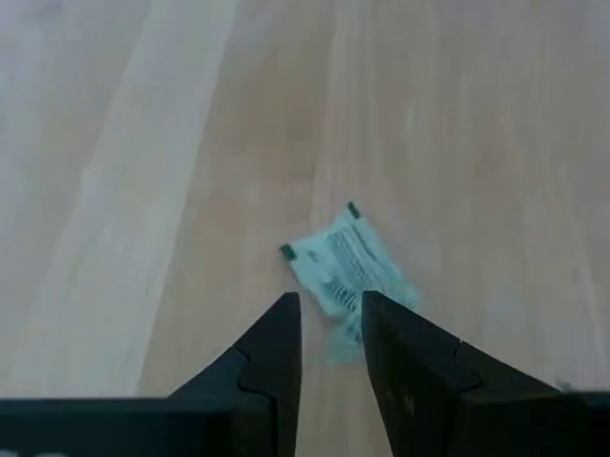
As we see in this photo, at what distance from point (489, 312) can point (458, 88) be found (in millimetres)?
92

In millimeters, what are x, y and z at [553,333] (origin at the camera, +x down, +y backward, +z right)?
(32, -127, 75)

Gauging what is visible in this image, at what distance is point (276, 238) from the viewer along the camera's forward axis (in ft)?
0.483

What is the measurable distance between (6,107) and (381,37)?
0.177 m

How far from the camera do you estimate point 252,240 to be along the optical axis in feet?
0.484

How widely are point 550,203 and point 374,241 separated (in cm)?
6.3

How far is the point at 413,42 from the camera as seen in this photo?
182 millimetres

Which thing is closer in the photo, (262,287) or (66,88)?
(262,287)

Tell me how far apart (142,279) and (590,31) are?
207 millimetres

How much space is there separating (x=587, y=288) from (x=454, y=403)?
3.91 inches

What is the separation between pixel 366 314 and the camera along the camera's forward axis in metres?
0.099

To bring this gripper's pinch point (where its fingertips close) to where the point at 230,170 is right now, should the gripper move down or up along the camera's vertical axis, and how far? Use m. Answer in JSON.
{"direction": "up", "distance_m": 0.043}

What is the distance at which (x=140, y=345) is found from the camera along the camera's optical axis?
0.135 m

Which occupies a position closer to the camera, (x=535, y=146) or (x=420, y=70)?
(x=535, y=146)

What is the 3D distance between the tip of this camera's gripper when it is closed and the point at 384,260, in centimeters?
3.7

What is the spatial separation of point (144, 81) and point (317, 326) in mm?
137

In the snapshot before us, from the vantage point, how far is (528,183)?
0.487 ft

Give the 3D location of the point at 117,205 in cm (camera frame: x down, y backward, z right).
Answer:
(-0.9, -15.9, -7.4)

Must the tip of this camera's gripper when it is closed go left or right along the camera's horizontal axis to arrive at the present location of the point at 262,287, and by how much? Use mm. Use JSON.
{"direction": "left", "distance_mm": 20}

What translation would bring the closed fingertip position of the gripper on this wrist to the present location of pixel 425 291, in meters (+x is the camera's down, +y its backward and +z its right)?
(0.000, -0.025, 0.033)

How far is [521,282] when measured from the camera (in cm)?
13.4

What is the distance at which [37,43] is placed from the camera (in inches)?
8.07

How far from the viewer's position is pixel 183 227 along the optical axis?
5.99 inches

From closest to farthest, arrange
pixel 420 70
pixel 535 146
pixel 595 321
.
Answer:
pixel 595 321, pixel 535 146, pixel 420 70

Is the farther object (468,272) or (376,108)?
(376,108)

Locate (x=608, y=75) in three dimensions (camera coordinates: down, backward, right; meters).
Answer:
(-0.060, -0.166, 0.119)

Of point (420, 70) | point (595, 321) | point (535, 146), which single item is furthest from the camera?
point (420, 70)
